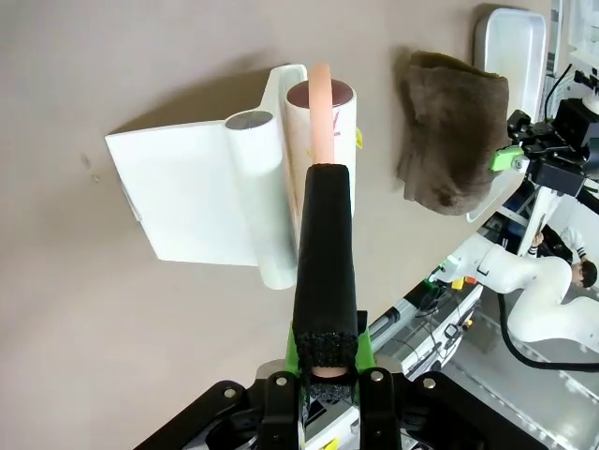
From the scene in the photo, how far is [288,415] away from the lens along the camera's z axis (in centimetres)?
8.5

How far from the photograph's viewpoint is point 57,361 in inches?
8.51

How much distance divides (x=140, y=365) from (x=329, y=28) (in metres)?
0.337

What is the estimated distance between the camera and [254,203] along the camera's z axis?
0.552 ft

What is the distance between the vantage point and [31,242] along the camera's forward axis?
0.550 ft

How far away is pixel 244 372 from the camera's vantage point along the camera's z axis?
39.2 cm

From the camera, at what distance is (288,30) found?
21.2 centimetres

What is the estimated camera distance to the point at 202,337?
315 mm

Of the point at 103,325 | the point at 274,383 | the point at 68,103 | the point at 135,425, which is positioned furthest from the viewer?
the point at 135,425

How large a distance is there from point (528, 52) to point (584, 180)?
1.350ft

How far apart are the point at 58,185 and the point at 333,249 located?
173 millimetres

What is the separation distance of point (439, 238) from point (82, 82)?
0.561 m

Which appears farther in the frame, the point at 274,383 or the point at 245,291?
the point at 245,291

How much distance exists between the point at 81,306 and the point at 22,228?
3.09 inches

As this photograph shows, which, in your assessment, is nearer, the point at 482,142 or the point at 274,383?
the point at 274,383

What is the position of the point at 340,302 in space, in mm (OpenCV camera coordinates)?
(11, 18, 103)

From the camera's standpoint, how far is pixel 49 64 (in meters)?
0.128

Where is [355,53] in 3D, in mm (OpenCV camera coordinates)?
(42, -163, 259)

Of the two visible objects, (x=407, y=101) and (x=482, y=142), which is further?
(x=407, y=101)

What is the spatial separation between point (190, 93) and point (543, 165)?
0.987ft

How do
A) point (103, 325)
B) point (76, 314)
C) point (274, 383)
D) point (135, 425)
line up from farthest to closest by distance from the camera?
point (135, 425), point (103, 325), point (76, 314), point (274, 383)

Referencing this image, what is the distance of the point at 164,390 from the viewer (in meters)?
0.316

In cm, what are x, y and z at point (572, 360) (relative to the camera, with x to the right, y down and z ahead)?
(261.9, 115.5, 244.7)
